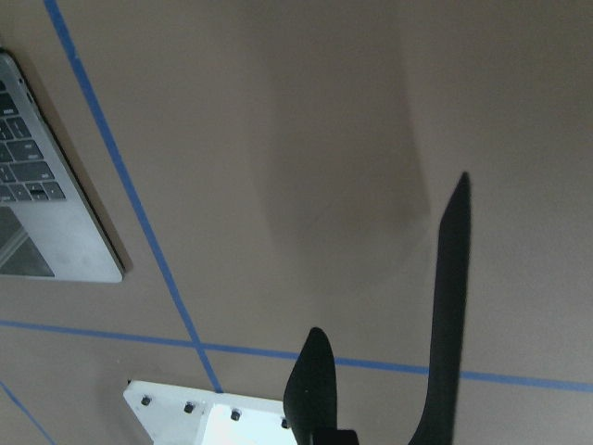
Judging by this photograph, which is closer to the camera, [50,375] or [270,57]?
[270,57]

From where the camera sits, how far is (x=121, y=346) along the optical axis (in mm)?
496

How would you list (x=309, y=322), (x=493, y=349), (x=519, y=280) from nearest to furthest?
(x=519, y=280) < (x=493, y=349) < (x=309, y=322)

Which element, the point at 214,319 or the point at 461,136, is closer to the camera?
the point at 461,136

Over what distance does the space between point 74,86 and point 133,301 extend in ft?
0.74

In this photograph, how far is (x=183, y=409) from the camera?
1.664ft

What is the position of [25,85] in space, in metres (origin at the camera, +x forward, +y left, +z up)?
(0.311, 0.198, 0.099)

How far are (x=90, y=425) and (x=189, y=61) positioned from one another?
2.014 ft

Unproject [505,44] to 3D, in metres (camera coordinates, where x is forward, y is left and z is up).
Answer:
(0.221, -0.108, 0.091)

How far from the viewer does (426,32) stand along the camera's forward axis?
228 mm

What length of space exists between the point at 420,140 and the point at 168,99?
0.557 feet

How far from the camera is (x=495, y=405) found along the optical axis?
38.2 cm

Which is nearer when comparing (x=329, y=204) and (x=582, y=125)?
(x=582, y=125)

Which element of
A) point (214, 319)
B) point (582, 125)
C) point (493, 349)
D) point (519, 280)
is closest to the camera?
point (582, 125)

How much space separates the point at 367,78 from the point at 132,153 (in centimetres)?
18.8

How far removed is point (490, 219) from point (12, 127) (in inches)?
14.15

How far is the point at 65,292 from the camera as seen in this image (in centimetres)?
46.5

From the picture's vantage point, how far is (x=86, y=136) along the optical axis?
1.084 ft

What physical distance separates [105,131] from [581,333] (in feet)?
1.26

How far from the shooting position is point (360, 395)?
427 millimetres

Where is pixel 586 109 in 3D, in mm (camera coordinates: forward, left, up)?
(228, -156, 60)

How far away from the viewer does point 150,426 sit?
560 mm

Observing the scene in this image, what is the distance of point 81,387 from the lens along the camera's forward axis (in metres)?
0.58
